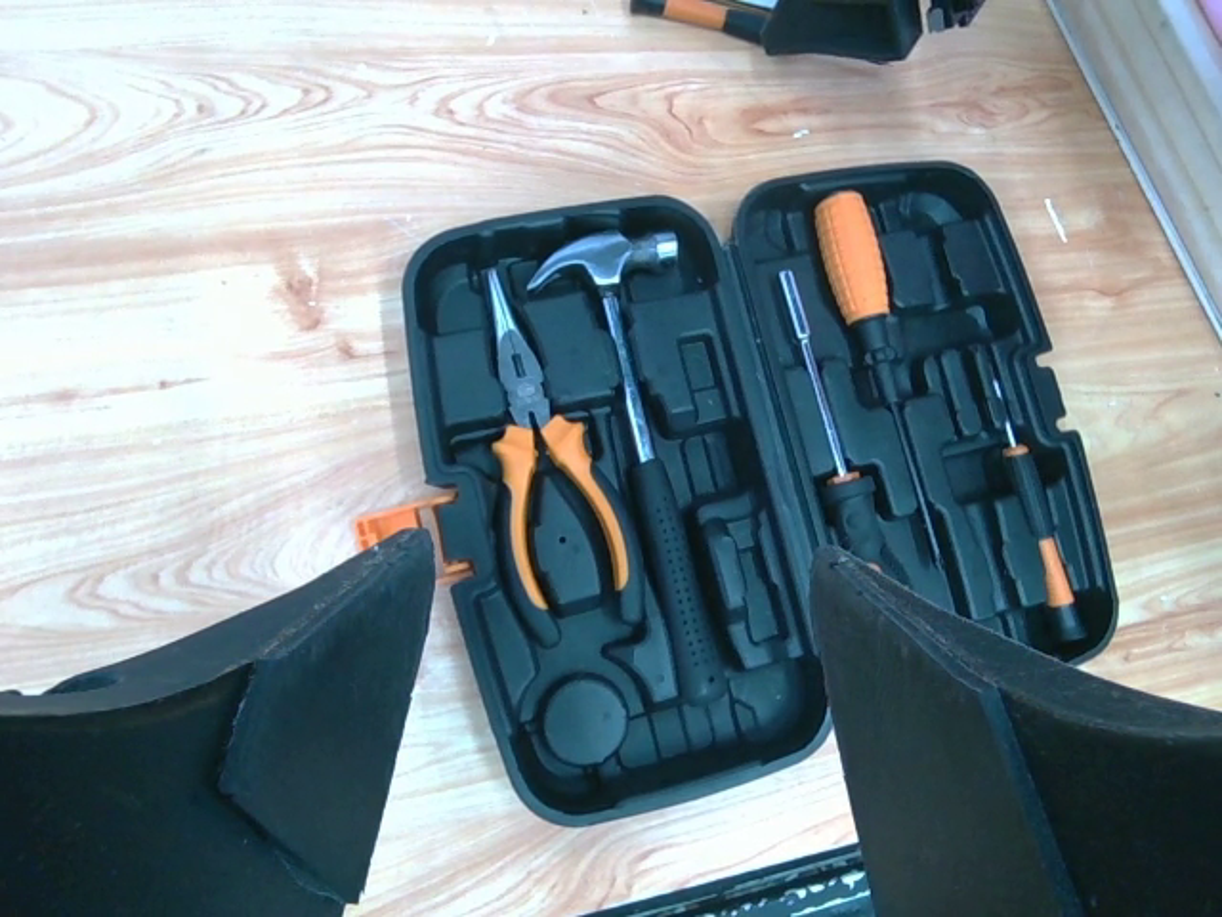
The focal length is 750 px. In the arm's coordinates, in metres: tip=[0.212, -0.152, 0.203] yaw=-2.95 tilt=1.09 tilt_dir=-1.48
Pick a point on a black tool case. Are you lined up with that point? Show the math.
Black tool case: at (600, 740)
Spot straight below the gripper: (544, 590)
Offset right in the picture: about 0.026 m
Offset up in the picture: about -0.060 m
Picture right, in the arm's axes = (cos(yaw), sin(yaw)) = (cos(-2.95), sin(-2.95)) = (-0.982, -0.190)
Picture up, in the arm's axes = (-sin(yaw), cos(yaw)) = (0.190, -0.982)
Move = offset right * picture right + offset up * picture up = 0.026 * (-0.982, -0.190) + (-0.060) * (0.190, -0.982) = (-0.037, 0.054) m
Target = tip + move = (0.212, -0.152) + (-0.037, 0.054) = (0.175, -0.098) m
Length of the move = sqrt((-0.037)^2 + 0.054^2) = 0.065 m
Lined up (within 0.02 m)? 0.065 >= 0.02, so no
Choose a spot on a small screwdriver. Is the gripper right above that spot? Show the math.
Small screwdriver: at (1020, 467)
Spot straight below the gripper: (544, 590)
Offset right in the picture: about 0.225 m
Offset up in the picture: about 0.064 m
Picture right, in the arm's axes = (cos(yaw), sin(yaw)) = (cos(-2.95), sin(-2.95)) = (-0.982, -0.190)
Picture up, in the arm's axes = (-sin(yaw), cos(yaw)) = (0.190, -0.982)
Move = offset right * picture right + offset up * picture up = 0.225 * (-0.982, -0.190) + 0.064 * (0.190, -0.982) = (-0.209, -0.106) m
Target = tip + move = (0.212, -0.152) + (-0.209, -0.106) = (0.003, -0.258) m
Length of the move = sqrt((-0.209)^2 + (-0.106)^2) = 0.234 m
Lined up (within 0.02 m)? 0.234 >= 0.02, so no
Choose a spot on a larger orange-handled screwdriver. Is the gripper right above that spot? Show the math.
Larger orange-handled screwdriver: at (846, 234)
Spot straight below the gripper: (544, 590)
Offset right in the picture: about 0.135 m
Offset up in the picture: about 0.170 m
Picture right, in the arm's axes = (cos(yaw), sin(yaw)) = (cos(-2.95), sin(-2.95)) = (-0.982, -0.190)
Picture up, in the arm's axes = (-sin(yaw), cos(yaw)) = (0.190, -0.982)
Move = offset right * picture right + offset up * picture up = 0.135 * (-0.982, -0.190) + 0.170 * (0.190, -0.982) = (-0.100, -0.193) m
Target = tip + move = (0.212, -0.152) + (-0.100, -0.193) = (0.112, -0.345) m
Length of the move = sqrt((-0.100)^2 + (-0.193)^2) = 0.217 m
Lined up (within 0.02 m)? 0.217 >= 0.02, so no
